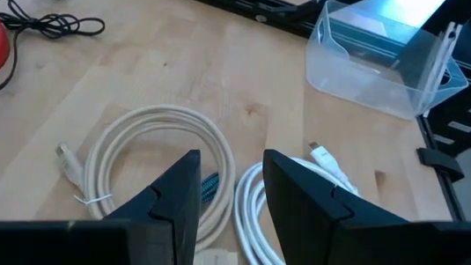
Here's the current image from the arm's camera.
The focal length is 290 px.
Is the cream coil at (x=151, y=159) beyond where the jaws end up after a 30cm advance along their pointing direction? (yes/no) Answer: No.
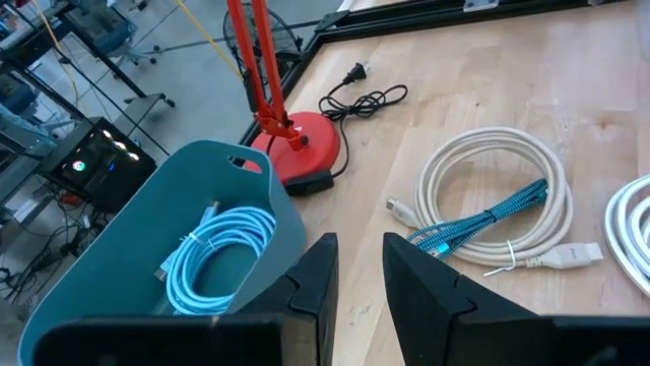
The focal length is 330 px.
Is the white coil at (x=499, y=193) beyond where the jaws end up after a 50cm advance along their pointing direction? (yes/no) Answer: No.
